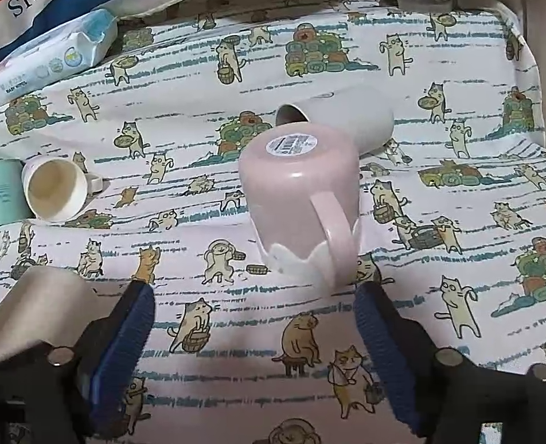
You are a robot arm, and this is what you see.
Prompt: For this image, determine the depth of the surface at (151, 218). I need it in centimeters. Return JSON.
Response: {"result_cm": 34.2}

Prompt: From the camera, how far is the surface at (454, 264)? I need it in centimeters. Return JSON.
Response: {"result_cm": 23.7}

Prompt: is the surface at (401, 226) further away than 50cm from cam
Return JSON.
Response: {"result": false}

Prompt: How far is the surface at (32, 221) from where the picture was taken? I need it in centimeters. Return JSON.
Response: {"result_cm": 36.2}

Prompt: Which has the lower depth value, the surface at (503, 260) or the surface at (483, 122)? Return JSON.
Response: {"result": "surface at (503, 260)"}

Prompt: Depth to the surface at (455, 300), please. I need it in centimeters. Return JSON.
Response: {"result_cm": 21.3}

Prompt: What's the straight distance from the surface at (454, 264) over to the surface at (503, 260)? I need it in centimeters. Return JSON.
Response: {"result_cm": 4.5}

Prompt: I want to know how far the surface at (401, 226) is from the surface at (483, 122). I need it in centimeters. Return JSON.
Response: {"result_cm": 24.2}

